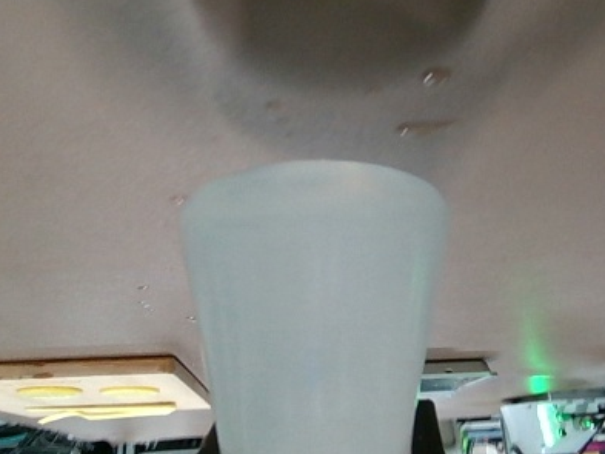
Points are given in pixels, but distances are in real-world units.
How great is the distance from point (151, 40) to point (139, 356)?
45.3 cm

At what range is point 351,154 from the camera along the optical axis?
21.2 cm

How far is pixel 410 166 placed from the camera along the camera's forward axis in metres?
0.222

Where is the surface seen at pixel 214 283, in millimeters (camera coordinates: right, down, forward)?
(-19, 13, 135)

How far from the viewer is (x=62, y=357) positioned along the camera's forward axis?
55.7 centimetres

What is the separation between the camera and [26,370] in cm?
55.4

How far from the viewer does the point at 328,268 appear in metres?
0.124

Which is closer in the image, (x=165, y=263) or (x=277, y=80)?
(x=277, y=80)

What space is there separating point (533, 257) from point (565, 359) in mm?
481

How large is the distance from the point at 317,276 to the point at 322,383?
0.072 feet

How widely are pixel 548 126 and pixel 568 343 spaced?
20.17 inches

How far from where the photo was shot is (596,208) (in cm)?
26.7

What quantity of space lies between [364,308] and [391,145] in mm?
95

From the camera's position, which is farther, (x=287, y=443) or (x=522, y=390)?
(x=522, y=390)

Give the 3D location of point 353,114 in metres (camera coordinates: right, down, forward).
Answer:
(0.016, -0.036, 0.188)

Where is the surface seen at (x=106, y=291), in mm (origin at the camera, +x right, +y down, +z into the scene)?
(-114, 38, 365)

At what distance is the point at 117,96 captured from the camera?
0.178 metres

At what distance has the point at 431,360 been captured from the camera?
0.674 m

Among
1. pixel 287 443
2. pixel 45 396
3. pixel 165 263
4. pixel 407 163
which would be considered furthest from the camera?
pixel 45 396

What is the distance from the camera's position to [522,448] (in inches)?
47.45

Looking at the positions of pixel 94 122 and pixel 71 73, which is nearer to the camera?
pixel 71 73

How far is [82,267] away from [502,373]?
0.685m

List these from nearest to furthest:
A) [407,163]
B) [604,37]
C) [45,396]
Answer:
[604,37], [407,163], [45,396]
